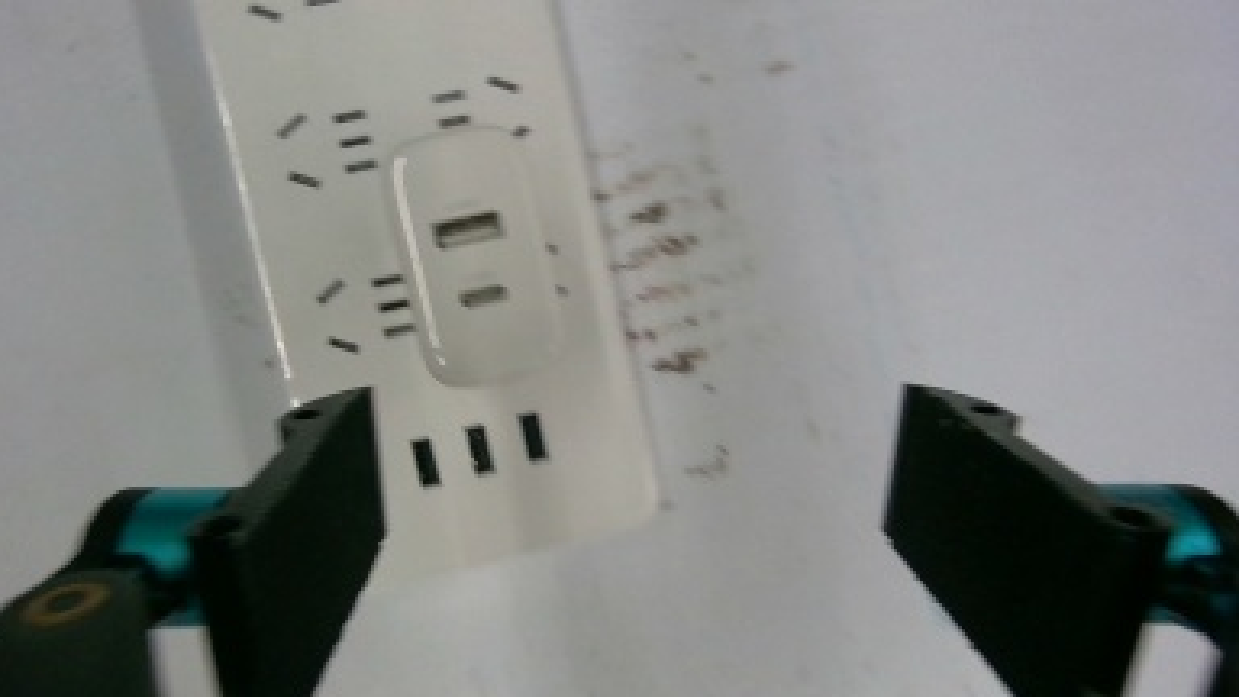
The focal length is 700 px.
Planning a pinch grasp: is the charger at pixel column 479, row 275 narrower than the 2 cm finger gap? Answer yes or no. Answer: no
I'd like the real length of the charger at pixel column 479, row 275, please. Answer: It's 6.4 cm long.
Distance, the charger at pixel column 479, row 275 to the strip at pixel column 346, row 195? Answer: It comes to 3.8 cm.
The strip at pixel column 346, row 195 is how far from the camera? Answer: 17.5 cm or so.
